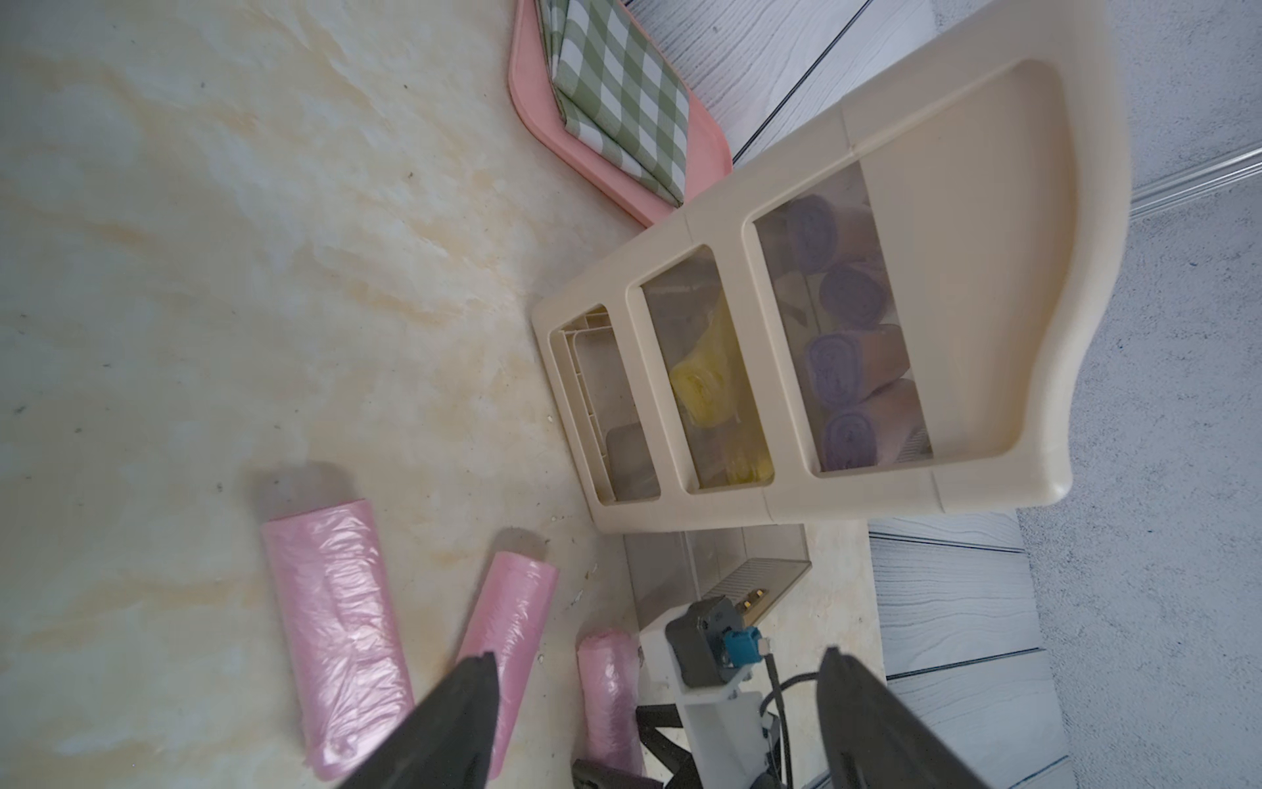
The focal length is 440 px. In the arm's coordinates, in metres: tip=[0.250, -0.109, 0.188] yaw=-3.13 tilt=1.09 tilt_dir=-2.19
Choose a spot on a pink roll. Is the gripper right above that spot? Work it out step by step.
Pink roll: pixel (357, 699)
Spot straight below the gripper: (384, 625)
Gap right in the image ≈ -0.005 m
Gap up in the image ≈ -0.026 m
Image right, in the arm's axes = (cos(yaw), sin(yaw)) = (cos(-3.13), sin(-3.13)) = (-1.000, -0.012)
Image up, in the arm's axes = (-sin(yaw), cos(yaw)) = (0.012, -1.000)
Move = gap right × image right + gap up × image up = -0.005 × (-1.000, -0.012) + (-0.026) × (0.012, -1.000) = (0.005, 0.026) m
Target = tip + move = (0.250, -0.109) + (0.005, 0.026) = (0.255, -0.083) m
Distance to move = √(0.005² + 0.026²) = 0.026 m
Lined up (within 0.02 m)? 0.026 ≥ 0.02, so no
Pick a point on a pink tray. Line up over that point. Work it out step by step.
Pink tray: pixel (528, 72)
Spot straight below the gripper: (384, 625)
Gap right in the image ≈ 0.043 m
Gap up in the image ≈ 0.364 m
Image right, in the arm's axes = (cos(yaw), sin(yaw)) = (cos(-3.13), sin(-3.13)) = (-1.000, -0.012)
Image up, in the arm's axes = (-sin(yaw), cos(yaw)) = (0.012, -1.000)
Move = gap right × image right + gap up × image up = 0.043 × (-1.000, -0.012) + 0.364 × (0.012, -1.000) = (-0.039, -0.365) m
Target = tip + move = (0.250, -0.109) + (-0.039, -0.365) = (0.211, -0.474) m
Distance to move = √((-0.039)² + (-0.365)²) = 0.367 m
Lined up already (within 0.02 m)? 0.367 ≥ 0.02, so no
